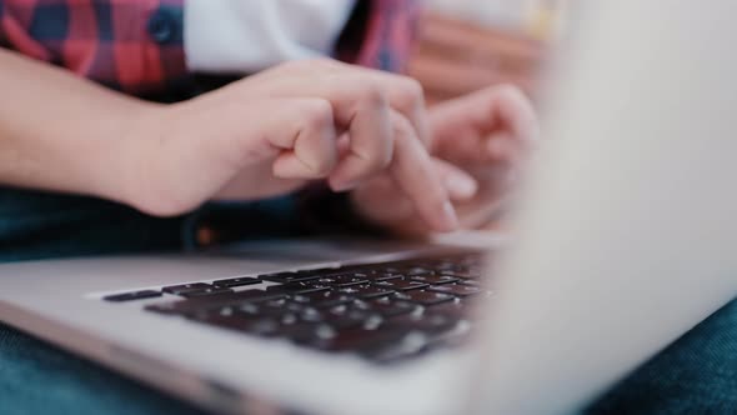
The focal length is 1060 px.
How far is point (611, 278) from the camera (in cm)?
37.9
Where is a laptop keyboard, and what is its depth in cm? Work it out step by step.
Pixel: (341, 305)
Opposite edges: (105, 298), (487, 298)
Size in the image = 487 − 105 = 382 px
Real size ≈ 17.0 cm
Depth = focal length × real size / size in the image = 1060 × 17.0 / 382 = 47.2 cm
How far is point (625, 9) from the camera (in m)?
0.348
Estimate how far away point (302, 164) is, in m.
0.565
